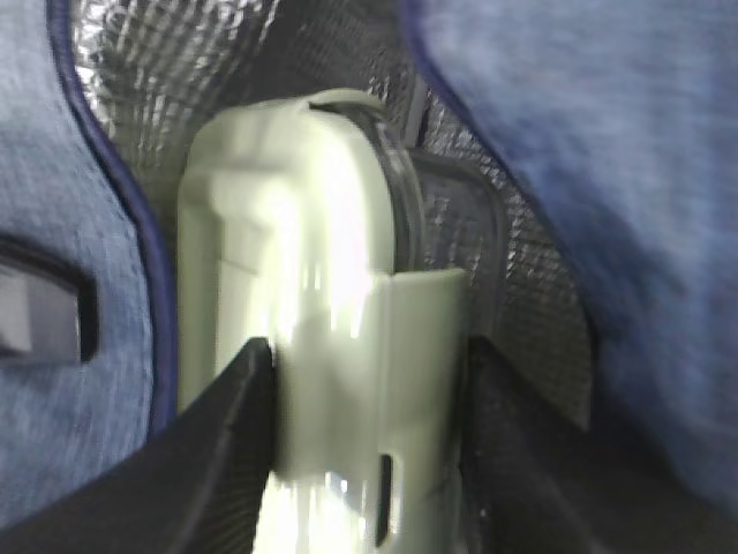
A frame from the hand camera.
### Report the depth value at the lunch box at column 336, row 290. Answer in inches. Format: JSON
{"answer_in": 3.9}

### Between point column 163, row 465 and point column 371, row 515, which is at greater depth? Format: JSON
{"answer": "point column 371, row 515"}

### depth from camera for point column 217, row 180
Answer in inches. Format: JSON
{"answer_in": 5.0}

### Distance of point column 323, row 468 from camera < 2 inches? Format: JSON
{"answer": false}

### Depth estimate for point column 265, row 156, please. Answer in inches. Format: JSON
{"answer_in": 4.5}

